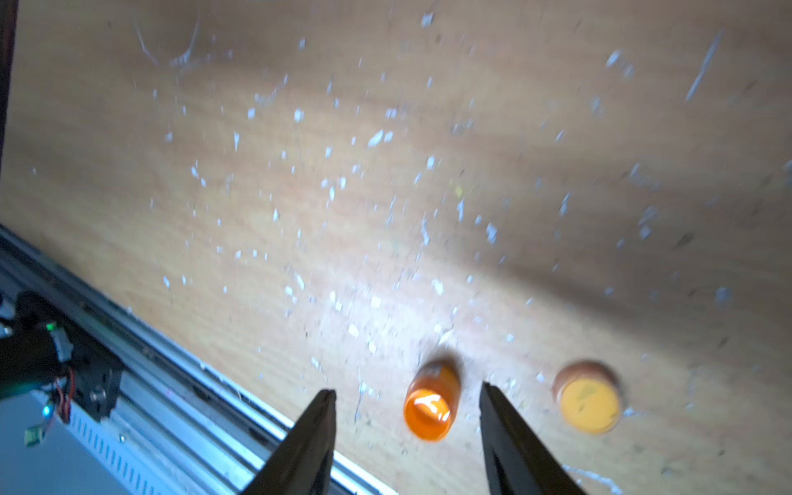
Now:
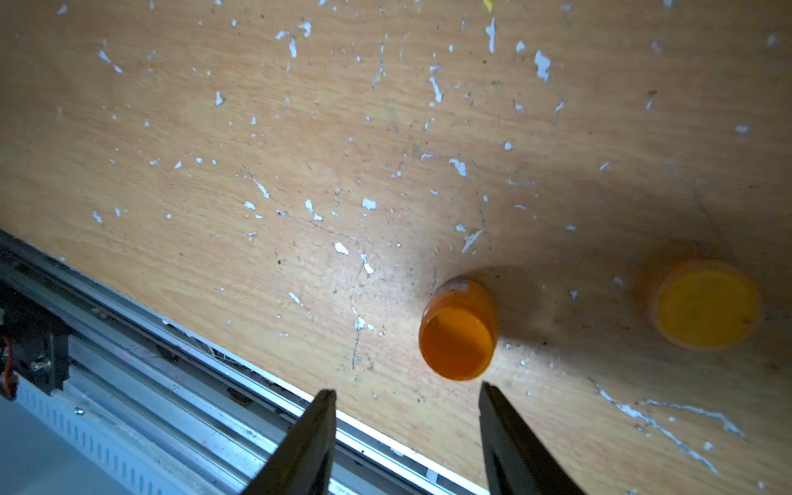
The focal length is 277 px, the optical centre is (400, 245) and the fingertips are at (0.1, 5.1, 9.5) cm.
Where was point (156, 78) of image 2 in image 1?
[230, 193]
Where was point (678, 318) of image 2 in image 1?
[573, 409]
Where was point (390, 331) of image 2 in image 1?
[384, 395]
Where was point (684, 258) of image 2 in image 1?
[578, 368]
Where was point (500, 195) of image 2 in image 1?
[465, 309]
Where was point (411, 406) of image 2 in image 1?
[397, 456]
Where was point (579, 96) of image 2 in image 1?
[514, 255]
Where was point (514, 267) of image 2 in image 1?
[473, 359]
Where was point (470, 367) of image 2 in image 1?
[435, 433]
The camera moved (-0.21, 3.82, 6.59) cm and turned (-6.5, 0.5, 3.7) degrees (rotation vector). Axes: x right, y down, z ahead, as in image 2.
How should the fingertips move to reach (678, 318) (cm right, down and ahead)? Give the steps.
Match in image 1: (573, 409)
Lens distortion: small
With the camera's turn undone = (573, 409) rotated by (6.5, -0.5, -3.7) degrees = (569, 358)
Disparity in x = 569 − 678 = -109 px
Pixels from centre = 569 − 400 = 169 px
Depth = (focal length × move right − pixels from centre × move ahead) ÷ disparity = (277 × (-0.21) − 169 × 6.59) ÷ (-109) = (-58.17 − 1113.71) ÷ (-109) = -1171.88 ÷ (-109) = 10.8 cm
Right of the camera ≈ 10.8 cm
Down from the camera ≈ 2.6 cm
From the fingertips = (right, down, depth) − fingertips = (10.8, 2.6, 10.8) − (0.1, 5.1, 9.5) = (10.7, -2.5, 1.3) cm
Would closing now pinch that exact spot? no
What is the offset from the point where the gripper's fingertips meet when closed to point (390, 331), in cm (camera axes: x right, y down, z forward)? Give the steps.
Match in image 1: (384, 395)
Lens distortion: small, but non-square pixels can throw off triangulation
Depth by eye ≈ 15.5 cm
Right of the camera ≈ -0.6 cm
Down from the camera ≈ 4.5 cm
From the fingertips = (right, down, depth) − fingertips = (-0.6, 4.5, 15.5) − (0.1, 5.1, 9.5) = (-0.7, -0.6, 6.0) cm
Would closing now pinch that exact spot? no
